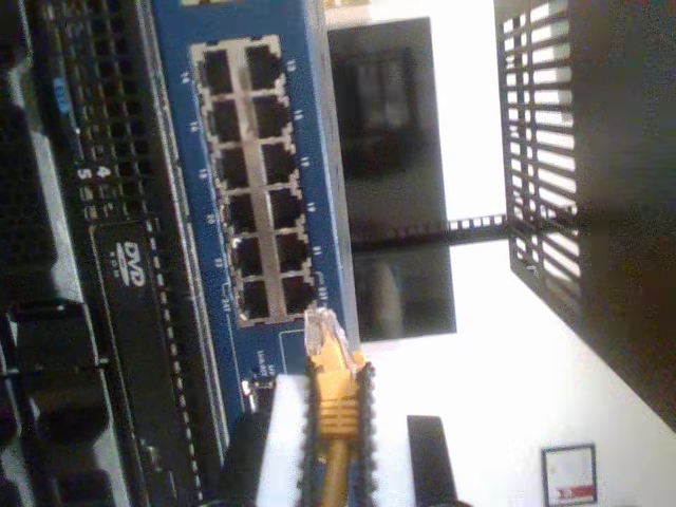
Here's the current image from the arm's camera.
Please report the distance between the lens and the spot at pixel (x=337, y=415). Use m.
0.12 m, roughly.
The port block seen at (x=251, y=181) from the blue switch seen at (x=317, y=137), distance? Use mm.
Around 24 mm, point to point.
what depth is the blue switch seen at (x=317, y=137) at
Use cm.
Close to 19 cm.
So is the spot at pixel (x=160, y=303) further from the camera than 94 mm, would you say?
Yes.
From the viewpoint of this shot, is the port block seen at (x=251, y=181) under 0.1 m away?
No.
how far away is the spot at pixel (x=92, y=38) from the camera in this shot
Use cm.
Estimated at 17 cm.
